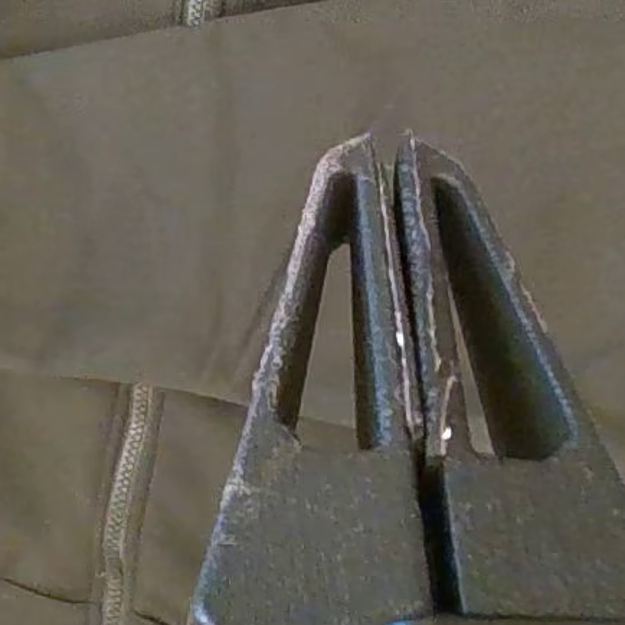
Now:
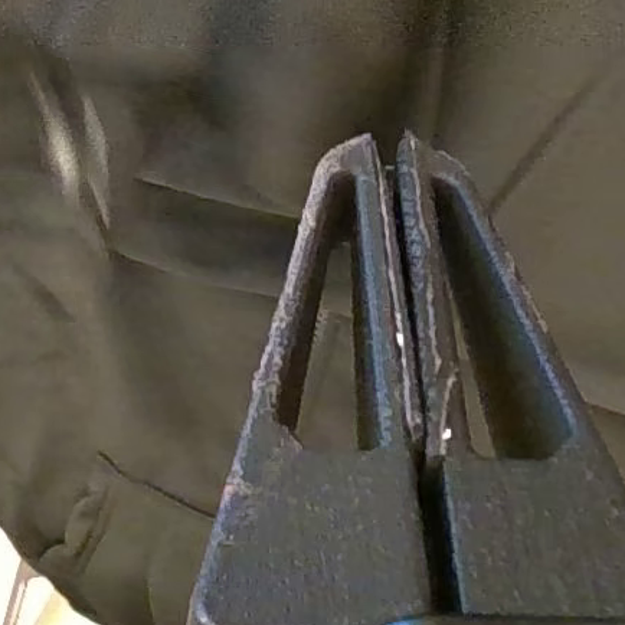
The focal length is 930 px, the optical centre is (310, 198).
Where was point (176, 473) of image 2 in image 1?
[28, 564]
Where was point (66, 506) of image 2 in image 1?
out of view
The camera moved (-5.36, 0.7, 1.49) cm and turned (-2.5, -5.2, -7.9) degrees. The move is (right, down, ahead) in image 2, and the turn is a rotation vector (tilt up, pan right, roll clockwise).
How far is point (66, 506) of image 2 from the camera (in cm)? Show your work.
In image 1: out of view, so can't triangulate
Depth ≈ 52.6 cm
